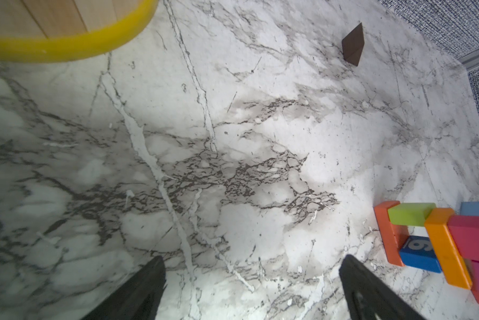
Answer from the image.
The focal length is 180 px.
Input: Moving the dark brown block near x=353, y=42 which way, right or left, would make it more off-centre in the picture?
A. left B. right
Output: B
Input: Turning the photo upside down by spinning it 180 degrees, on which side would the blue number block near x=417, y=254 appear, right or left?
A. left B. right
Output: A
